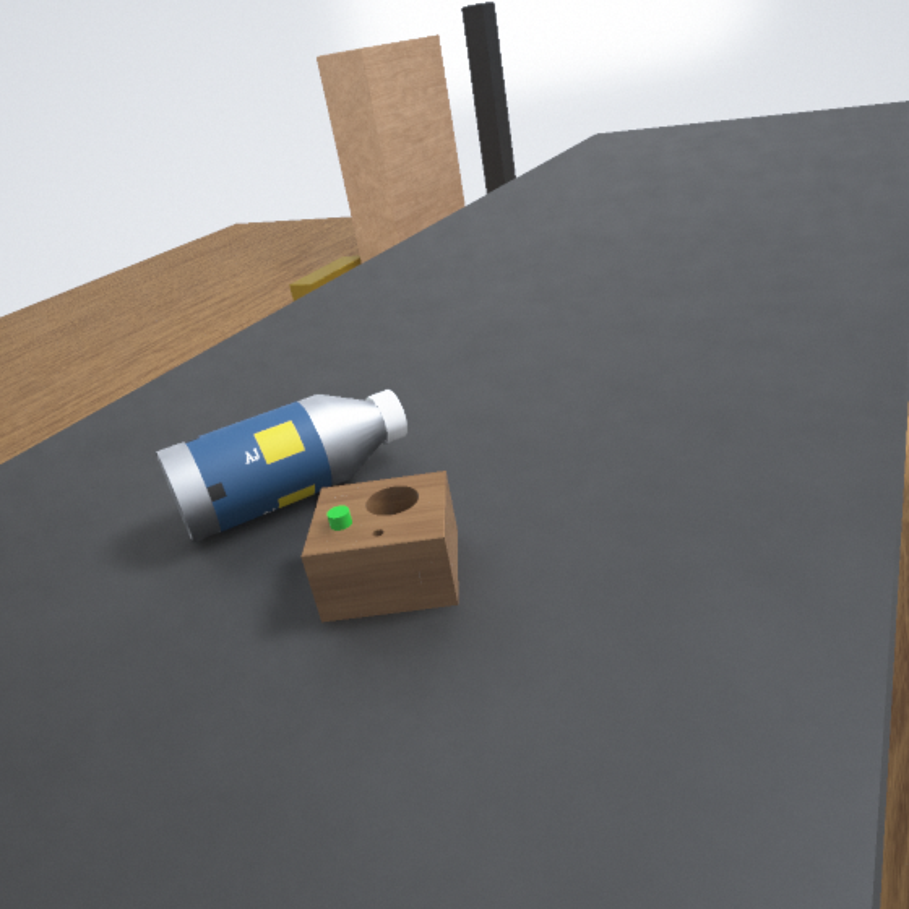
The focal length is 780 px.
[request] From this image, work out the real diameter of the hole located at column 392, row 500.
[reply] Roughly 2.5 centimetres
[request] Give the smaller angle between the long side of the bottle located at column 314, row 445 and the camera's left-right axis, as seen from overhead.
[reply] Roughly 30 deg
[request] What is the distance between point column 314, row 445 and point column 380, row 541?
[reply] Roughly 11.0 centimetres
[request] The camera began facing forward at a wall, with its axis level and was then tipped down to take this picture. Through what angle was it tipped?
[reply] Roughly 28 deg
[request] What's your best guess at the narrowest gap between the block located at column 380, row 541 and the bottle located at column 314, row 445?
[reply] Roughly 4.4 centimetres
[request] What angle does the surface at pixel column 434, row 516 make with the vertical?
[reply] Roughly 90 deg
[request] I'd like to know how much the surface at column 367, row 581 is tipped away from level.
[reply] Roughly 90 deg
